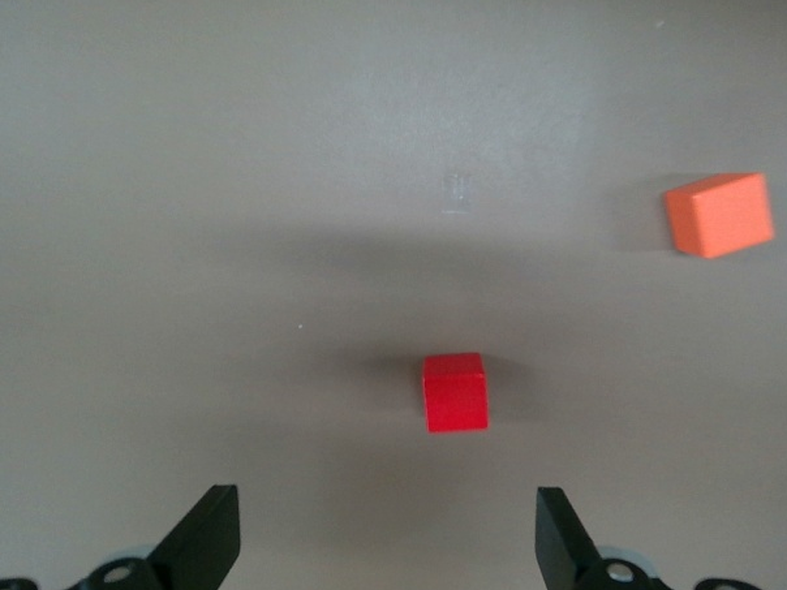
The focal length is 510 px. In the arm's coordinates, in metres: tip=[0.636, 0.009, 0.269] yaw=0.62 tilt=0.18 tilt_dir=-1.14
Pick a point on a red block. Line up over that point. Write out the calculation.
Red block: pixel (452, 377)
Going straight down, the gripper lands at: (419, 294)
Gap right in the picture ~ 0.027 m
Gap up in the picture ~ -0.056 m
Picture right, in the arm's axes = (cos(yaw), sin(yaw)) = (cos(0.62), sin(0.62)) = (0.814, 0.581)
Picture up, in the arm's axes = (-sin(yaw), cos(yaw)) = (-0.581, 0.814)
Move = gap right * picture right + gap up * picture up = 0.027 * (0.814, 0.581) + (-0.056) * (-0.581, 0.814) = (0.055, -0.030) m
New position = tip + move = (0.636, 0.009) + (0.055, -0.030) = (0.691, -0.021) m
Distance to move = sqrt(0.055**2 + (-0.030)**2) = 0.063 m
Lined up to begin with (within 0.02 m)? 0.063 >= 0.02, so no
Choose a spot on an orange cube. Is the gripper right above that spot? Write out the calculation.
Orange cube: pixel (719, 214)
Going straight down, the gripper lands at: (419, 294)
Gap right in the picture ~ 0.218 m
Gap up in the picture ~ 0.068 m
Picture right, in the arm's axes = (cos(yaw), sin(yaw)) = (cos(0.62), sin(0.62)) = (0.814, 0.581)
Picture up, in the arm's axes = (-sin(yaw), cos(yaw)) = (-0.581, 0.814)
Move = gap right * picture right + gap up * picture up = 0.218 * (0.814, 0.581) + 0.068 * (-0.581, 0.814) = (0.138, 0.182) m
New position = tip + move = (0.636, 0.009) + (0.138, 0.182) = (0.774, 0.191) m
Distance to move = sqrt(0.138**2 + 0.182**2) = 0.228 m
Lined up (within 0.02 m)? 0.228 >= 0.02, so no
